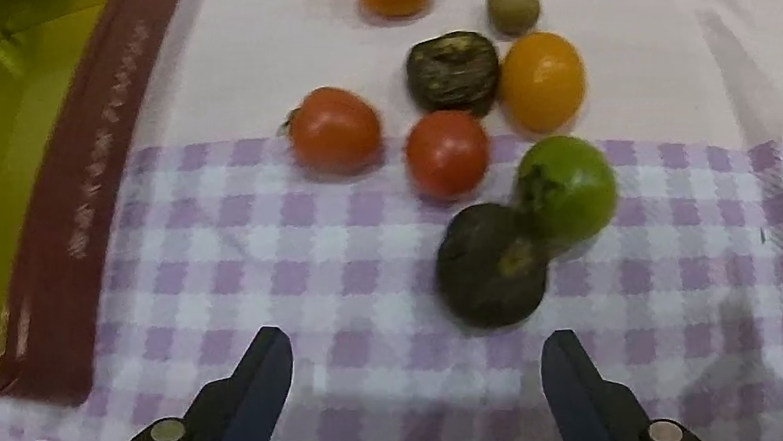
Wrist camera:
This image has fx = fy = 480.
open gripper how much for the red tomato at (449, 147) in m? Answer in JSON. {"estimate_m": 0.029}
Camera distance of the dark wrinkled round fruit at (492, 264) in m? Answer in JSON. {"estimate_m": 0.143}
